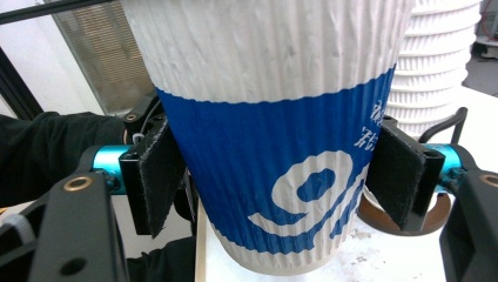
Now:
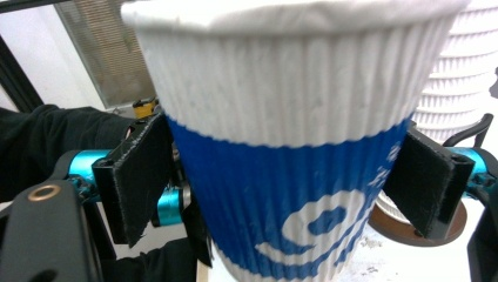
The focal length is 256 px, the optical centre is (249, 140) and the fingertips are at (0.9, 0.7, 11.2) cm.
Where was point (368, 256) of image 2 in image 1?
[357, 247]
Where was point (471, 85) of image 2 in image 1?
[443, 80]
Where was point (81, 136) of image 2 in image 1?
[81, 138]
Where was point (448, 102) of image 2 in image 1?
[422, 98]
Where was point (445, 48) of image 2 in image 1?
[416, 47]
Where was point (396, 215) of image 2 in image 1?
[381, 207]
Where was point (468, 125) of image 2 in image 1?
[443, 118]
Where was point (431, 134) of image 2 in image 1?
[410, 128]
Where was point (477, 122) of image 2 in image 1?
[452, 115]
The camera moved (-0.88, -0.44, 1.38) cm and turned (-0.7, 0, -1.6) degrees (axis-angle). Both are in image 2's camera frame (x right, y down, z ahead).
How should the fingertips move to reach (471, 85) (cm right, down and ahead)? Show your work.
In image 1: (443, 80)
Lens distortion: small
Without the rotation = (443, 80) rotated by (0.7, 0, 1.6) degrees = (445, 82)
Parallax in x = 445 - 471 = -26 px
Pixels from centre = 445 - 249 = 196 px
Depth = (focal length * move right - pixels from centre * move ahead) / parallax = (256 * (-0.88) - 196 * 1.38) / (-26) = (-225.28 - 270.48) / (-26) = -495.76 / (-26) = 19.1 cm
Right of the camera ≈ 16.8 cm
Down from the camera ≈ -4.2 cm
Offset = (right, down, depth) - fingertips = (16.8, -4.2, 19.1) - (0.9, 0.7, 11.2) = (15.9, -4.9, 7.9) cm
Would the fingertips close on that exact spot? no
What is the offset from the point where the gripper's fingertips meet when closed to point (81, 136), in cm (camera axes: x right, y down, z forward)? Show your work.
In image 1: (81, 138)
Lens distortion: small
Without the rotation = (81, 138) rotated by (0.7, 0, 1.6) degrees = (81, 130)
Parallax in y = 130 - 136 = -6 px, too small to triangulate
Estimated depth ≈ 29.0 cm
Right of the camera ≈ -19.2 cm
Down from the camera ≈ -0.4 cm
Offset = (right, down, depth) - fingertips = (-19.2, -0.4, 29.0) - (0.9, 0.7, 11.2) = (-20.1, -1.1, 17.8) cm
Would the fingertips close on that exact spot? no
